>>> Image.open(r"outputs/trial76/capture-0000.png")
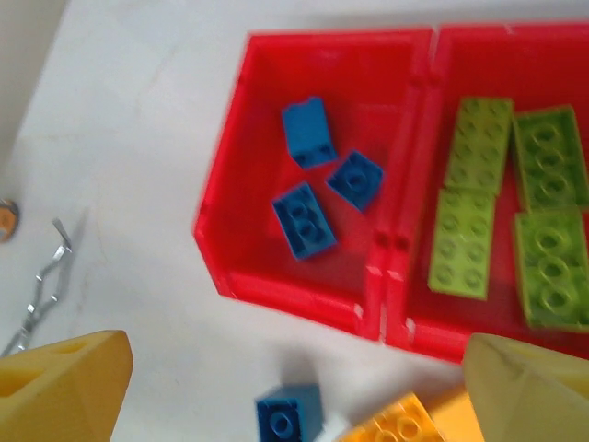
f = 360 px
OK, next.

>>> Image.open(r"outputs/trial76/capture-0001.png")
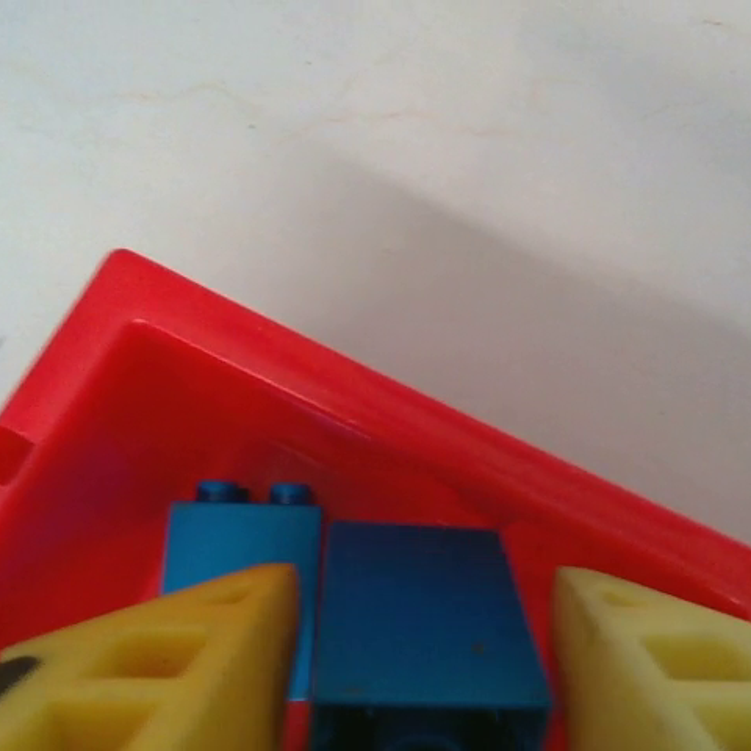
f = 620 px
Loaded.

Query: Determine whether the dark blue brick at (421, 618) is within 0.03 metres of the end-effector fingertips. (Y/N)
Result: Y.
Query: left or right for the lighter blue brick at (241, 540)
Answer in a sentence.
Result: With the gripper as reference, the lighter blue brick at (241, 540) sits to the left.
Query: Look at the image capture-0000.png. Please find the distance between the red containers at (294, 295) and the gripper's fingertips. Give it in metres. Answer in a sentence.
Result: Measured at the fingertips, my distance to the red containers at (294, 295) is 0.138 metres.
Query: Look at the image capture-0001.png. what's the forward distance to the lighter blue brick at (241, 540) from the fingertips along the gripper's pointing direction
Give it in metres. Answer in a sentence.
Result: Looking down the gripper's axis, the fingertips are behind the lighter blue brick at (241, 540) by 0.031 metres.
